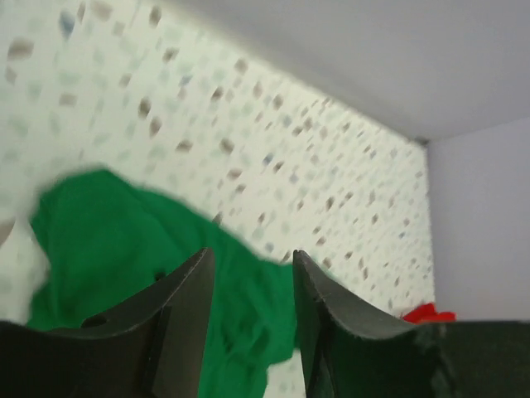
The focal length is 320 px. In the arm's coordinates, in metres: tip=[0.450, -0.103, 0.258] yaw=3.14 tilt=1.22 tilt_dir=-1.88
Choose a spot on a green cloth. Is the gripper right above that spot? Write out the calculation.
Green cloth: at (109, 234)
Where the gripper would land: (122, 271)
Offset right in the picture ~ -0.016 m
Offset up in the picture ~ 0.032 m
Picture right, in the arm's axes = (cos(yaw), sin(yaw)) = (cos(3.14), sin(3.14)) = (-1.000, 0.002)
Picture up, in the arm's axes = (-sin(yaw), cos(yaw)) = (-0.002, -1.000)
Move = offset right * picture right + offset up * picture up = -0.016 * (-1.000, 0.002) + 0.032 * (-0.002, -1.000) = (0.016, -0.032) m
Goal = tip + move = (0.450, -0.103) + (0.016, -0.032) = (0.466, -0.135) m
Distance to move = sqrt(0.016**2 + (-0.032)**2) = 0.036 m
Lined up (within 0.02 m)? 0.036 >= 0.02, so no
